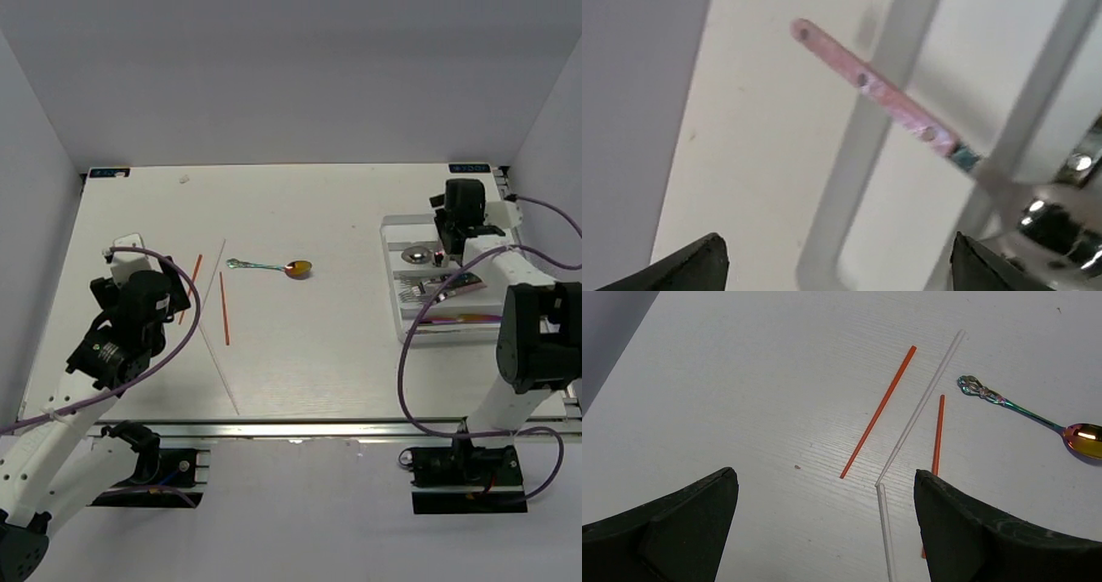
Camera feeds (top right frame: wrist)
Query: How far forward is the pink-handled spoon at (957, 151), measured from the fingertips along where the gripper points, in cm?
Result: About 8 cm, forward only.
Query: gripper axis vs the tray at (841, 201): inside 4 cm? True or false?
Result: False
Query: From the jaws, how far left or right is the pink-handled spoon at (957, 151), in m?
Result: Roughly 0.05 m right for the pink-handled spoon at (957, 151).
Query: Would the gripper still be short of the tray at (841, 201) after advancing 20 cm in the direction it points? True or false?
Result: False
